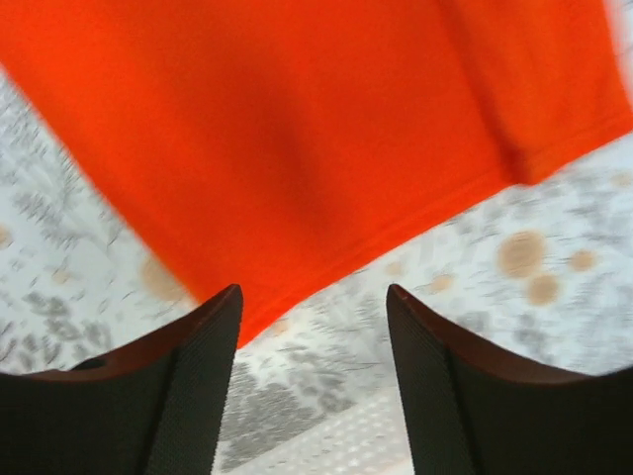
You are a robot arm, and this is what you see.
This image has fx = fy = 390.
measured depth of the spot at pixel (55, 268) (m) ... 0.269
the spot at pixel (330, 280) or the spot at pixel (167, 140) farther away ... spot at pixel (330, 280)
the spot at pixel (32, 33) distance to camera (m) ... 0.221
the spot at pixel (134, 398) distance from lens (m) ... 0.062
